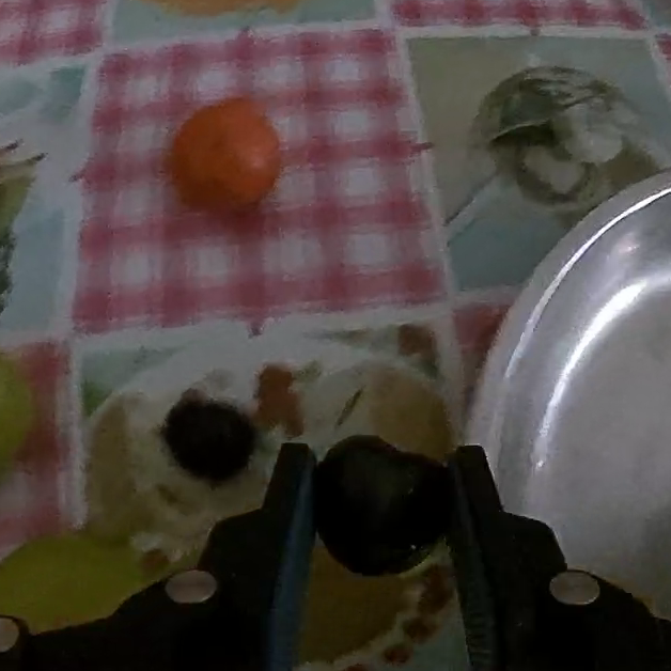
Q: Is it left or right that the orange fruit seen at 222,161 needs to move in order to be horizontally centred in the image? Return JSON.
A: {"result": "right"}
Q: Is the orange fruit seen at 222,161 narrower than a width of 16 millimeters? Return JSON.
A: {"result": false}
